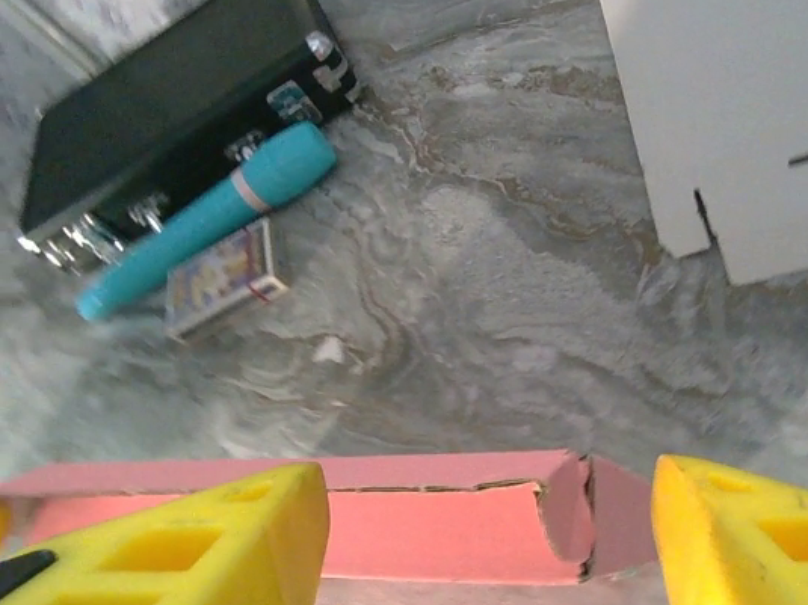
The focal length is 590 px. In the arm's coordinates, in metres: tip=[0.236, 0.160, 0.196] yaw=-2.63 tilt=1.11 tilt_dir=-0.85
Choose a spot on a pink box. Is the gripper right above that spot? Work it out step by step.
Pink box: pixel (517, 518)
Going straight down, the gripper lands at: (574, 542)
Offset right in the picture: about -0.010 m
Offset up in the picture: about 0.005 m
Picture right, in the arm's axes = (cos(yaw), sin(yaw)) = (cos(-2.63), sin(-2.63)) = (-0.872, -0.490)
Picture up, in the arm's axes = (-sin(yaw), cos(yaw)) = (0.490, -0.872)
Move = offset right * picture right + offset up * picture up = -0.010 * (-0.872, -0.490) + 0.005 * (0.490, -0.872) = (0.011, 0.001) m
Goal = tip + move = (0.236, 0.160) + (0.011, 0.001) = (0.247, 0.161) m
Length of the move = sqrt(0.011^2 + 0.001^2) = 0.011 m
Lined up (within 0.02 m)? 0.011 < 0.02, so yes
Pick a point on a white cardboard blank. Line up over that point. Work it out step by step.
White cardboard blank: pixel (781, 32)
Going straight down, the gripper lands at: (574, 542)
Offset right in the picture: about 0.124 m
Offset up in the picture: about 0.293 m
Picture right, in the arm's axes = (cos(yaw), sin(yaw)) = (cos(-2.63), sin(-2.63)) = (-0.872, -0.490)
Picture up, in the arm's axes = (-sin(yaw), cos(yaw)) = (0.490, -0.872)
Move = offset right * picture right + offset up * picture up = 0.124 * (-0.872, -0.490) + 0.293 * (0.490, -0.872) = (0.035, -0.316) m
Goal = tip + move = (0.236, 0.160) + (0.035, -0.316) = (0.271, -0.156) m
Length of the move = sqrt(0.035^2 + (-0.316)^2) = 0.318 m
Lined up before moving (within 0.02 m)? 0.318 >= 0.02, so no
